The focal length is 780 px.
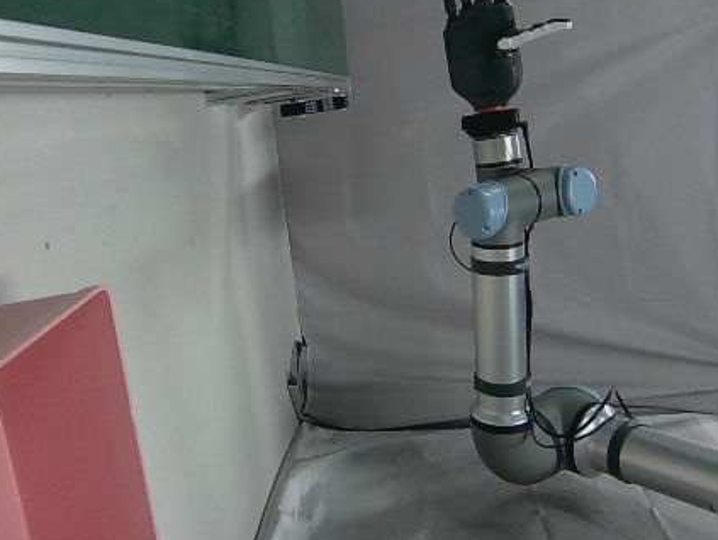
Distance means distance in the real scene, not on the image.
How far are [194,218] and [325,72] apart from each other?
26.5cm

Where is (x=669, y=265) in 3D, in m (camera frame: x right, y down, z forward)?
(0.604, -0.010, 1.558)

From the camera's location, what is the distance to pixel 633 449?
116.2 centimetres

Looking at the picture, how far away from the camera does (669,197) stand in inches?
60.17

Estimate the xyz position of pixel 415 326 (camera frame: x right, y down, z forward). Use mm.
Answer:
(116, 118, 1649)

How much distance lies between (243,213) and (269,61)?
0.64 meters

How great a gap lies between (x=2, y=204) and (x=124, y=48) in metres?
0.30

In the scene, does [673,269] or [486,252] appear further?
[673,269]

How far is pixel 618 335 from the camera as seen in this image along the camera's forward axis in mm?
1598

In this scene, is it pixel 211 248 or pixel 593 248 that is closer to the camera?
pixel 211 248

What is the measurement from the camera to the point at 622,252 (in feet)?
5.12

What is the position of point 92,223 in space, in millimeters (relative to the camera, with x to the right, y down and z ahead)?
(-260, -45, 751)

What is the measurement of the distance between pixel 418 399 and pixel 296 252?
39.9cm

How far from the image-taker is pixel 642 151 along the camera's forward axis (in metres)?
1.51

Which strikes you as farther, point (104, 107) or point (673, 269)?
point (673, 269)

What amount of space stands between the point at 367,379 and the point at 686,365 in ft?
2.09

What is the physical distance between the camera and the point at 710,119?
1489 millimetres

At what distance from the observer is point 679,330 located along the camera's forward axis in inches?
62.43

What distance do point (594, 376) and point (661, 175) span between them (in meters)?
0.42

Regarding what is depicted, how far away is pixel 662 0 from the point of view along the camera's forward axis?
144.9 centimetres

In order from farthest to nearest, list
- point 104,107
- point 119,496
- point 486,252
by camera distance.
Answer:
point 486,252 → point 104,107 → point 119,496

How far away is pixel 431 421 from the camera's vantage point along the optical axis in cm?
164.3

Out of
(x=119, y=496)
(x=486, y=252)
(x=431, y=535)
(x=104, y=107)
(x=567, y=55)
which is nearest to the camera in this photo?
(x=119, y=496)
